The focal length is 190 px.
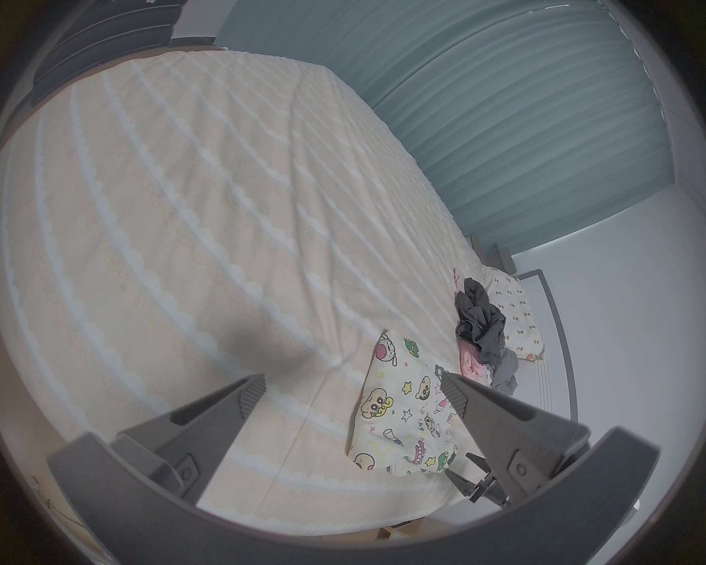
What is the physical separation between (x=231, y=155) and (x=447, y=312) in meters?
0.655

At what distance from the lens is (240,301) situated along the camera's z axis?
191mm

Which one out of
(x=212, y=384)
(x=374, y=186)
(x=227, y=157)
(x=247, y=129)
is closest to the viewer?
(x=212, y=384)

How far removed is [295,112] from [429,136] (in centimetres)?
111.3

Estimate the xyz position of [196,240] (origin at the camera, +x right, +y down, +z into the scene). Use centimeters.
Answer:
(-17.1, -4.6, 17.2)

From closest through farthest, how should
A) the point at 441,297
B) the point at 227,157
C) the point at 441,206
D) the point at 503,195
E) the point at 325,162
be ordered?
the point at 227,157 → the point at 325,162 → the point at 441,297 → the point at 441,206 → the point at 503,195

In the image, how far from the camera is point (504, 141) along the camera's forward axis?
2.845ft

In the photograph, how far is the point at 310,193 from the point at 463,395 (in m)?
0.343

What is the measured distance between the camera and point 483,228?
146.2 centimetres

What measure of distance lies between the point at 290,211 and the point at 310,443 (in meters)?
0.314

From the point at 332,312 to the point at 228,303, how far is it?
14.1cm

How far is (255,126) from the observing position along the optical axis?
27.1 cm

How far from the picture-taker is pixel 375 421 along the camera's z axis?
0.737 feet

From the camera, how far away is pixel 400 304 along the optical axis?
0.397m

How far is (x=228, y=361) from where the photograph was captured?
16.3 cm

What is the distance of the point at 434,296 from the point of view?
530mm

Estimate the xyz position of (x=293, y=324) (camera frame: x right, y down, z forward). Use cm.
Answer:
(-7.1, 5.2, 22.8)

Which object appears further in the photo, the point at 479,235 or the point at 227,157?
the point at 479,235

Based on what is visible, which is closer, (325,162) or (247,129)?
(247,129)

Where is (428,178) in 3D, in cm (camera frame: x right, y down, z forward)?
(57.9, -78.6, 126.9)

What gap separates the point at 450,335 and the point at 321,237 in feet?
1.605

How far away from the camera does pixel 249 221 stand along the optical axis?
223mm

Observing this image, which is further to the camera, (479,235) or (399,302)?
(479,235)
